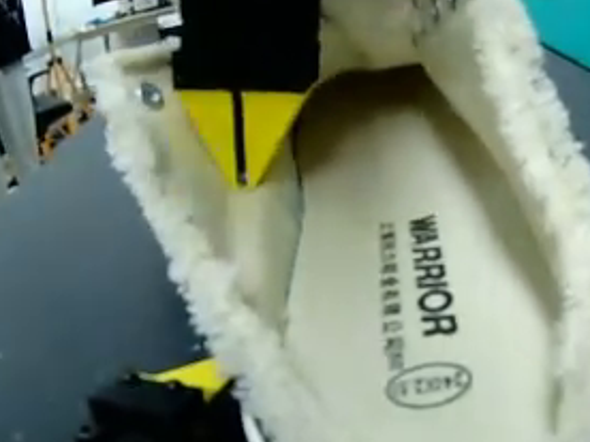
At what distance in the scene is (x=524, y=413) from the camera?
0.224 feet

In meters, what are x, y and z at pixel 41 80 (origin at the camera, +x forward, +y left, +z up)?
(2.678, 1.843, 0.896)

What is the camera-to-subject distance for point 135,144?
0.389 ft

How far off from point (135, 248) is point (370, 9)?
0.450 ft

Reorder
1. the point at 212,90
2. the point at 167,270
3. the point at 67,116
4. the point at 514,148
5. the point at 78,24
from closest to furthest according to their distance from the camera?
the point at 514,148 < the point at 212,90 < the point at 167,270 < the point at 67,116 < the point at 78,24

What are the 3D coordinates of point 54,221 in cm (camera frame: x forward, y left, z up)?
(23.0, 13.9, -0.3)

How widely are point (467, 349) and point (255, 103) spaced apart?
0.299 ft

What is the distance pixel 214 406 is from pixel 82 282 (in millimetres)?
121

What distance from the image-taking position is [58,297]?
0.169 meters

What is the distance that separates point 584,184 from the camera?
74mm

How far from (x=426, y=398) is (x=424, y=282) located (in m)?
0.032

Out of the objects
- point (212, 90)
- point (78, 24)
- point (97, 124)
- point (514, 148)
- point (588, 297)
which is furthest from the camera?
point (78, 24)

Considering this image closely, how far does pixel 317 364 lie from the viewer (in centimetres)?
9.8

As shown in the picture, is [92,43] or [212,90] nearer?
[212,90]

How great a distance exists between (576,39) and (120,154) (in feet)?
1.345

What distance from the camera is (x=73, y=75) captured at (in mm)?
2928

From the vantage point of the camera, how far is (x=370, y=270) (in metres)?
0.114

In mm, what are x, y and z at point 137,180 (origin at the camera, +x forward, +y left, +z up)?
(114, 42, 10)

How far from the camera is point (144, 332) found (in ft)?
0.480

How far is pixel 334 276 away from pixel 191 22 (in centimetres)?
8.7

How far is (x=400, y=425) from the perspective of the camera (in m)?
0.078

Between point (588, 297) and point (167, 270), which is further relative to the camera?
point (167, 270)

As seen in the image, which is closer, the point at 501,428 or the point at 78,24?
the point at 501,428
